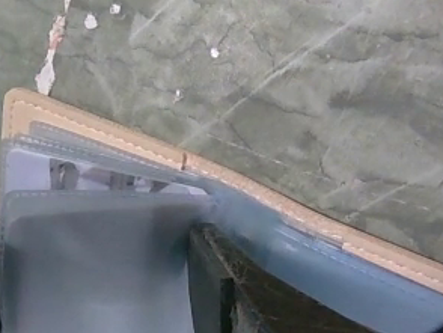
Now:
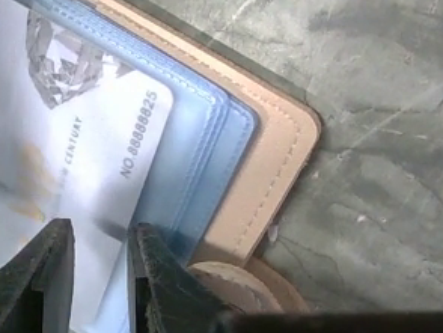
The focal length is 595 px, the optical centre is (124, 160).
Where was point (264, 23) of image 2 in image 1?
[288, 94]
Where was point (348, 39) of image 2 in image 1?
[365, 118]
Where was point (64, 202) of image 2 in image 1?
hidden
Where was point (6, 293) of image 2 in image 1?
on the gripper
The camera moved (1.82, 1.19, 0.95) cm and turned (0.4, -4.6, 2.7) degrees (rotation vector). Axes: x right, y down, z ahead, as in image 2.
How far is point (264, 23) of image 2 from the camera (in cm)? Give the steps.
In image 1: (288, 94)
Lens distortion: small
With the camera's turn undone = (288, 94) rotated by (-0.4, 4.6, -2.7) degrees = (337, 88)
Shift in x = 337 − 264 = 73 px
Pixels from centre = 337 − 124 = 213 px
Depth = (focal length × move right − pixels from centre × move ahead) / shift = (595 × 1.82 − 213 × 0.95) / 73 = (1082.9 − 202.35) / 73 = 880.55 / 73 = 12.1 cm
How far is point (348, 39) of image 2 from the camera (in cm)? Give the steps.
In image 1: (365, 118)
Lens distortion: small
With the camera's turn undone = (365, 118) rotated by (-0.4, 4.6, -2.7) degrees = (420, 108)
Shift in x = 420 − 348 = 72 px
Pixels from centre = 420 − 124 = 296 px
Depth = (focal length × move right − pixels from centre × move ahead) / shift = (595 × 1.82 − 296 × 0.95) / 72 = (1082.9 − 281.2) / 72 = 801.7 / 72 = 11.1 cm
